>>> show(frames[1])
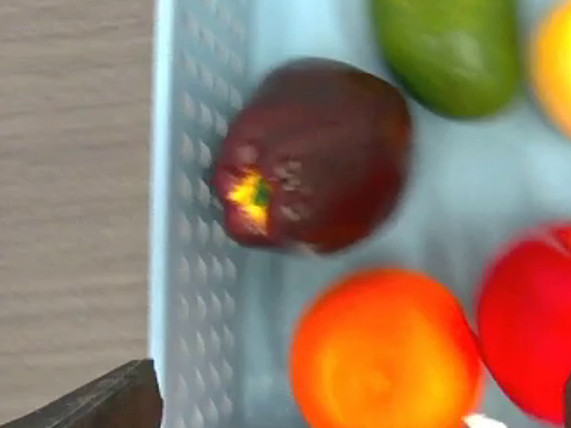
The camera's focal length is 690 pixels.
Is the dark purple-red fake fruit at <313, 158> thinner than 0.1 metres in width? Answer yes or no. Yes.
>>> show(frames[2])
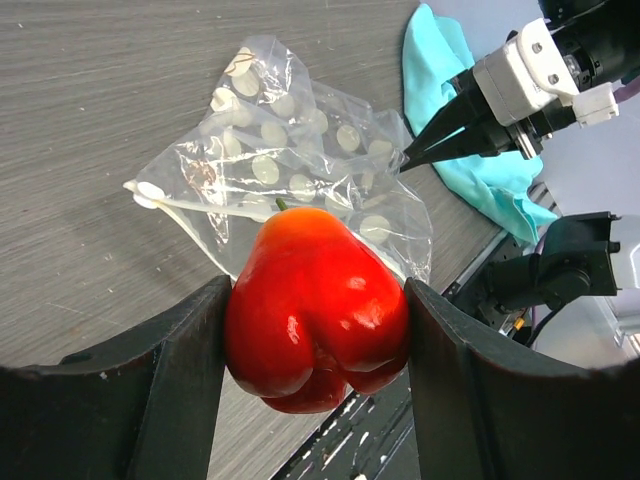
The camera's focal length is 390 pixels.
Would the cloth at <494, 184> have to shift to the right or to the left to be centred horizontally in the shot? left
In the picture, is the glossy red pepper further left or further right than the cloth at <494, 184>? left
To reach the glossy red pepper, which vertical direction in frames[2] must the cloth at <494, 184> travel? down
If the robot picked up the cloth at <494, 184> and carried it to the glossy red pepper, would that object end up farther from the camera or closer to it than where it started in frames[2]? closer
